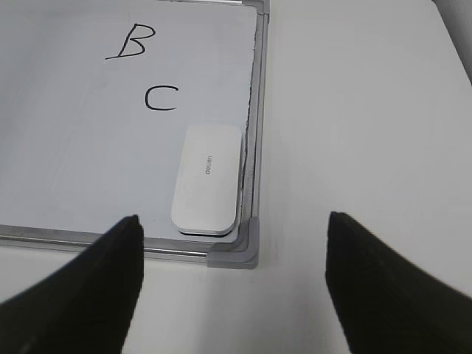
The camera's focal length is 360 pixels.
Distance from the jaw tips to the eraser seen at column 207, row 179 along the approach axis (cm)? about 22 centimetres
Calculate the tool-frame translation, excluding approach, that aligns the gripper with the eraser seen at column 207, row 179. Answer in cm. left by 2 centimetres, down by 9 centimetres
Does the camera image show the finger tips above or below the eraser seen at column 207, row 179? below
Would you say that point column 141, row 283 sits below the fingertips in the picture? yes
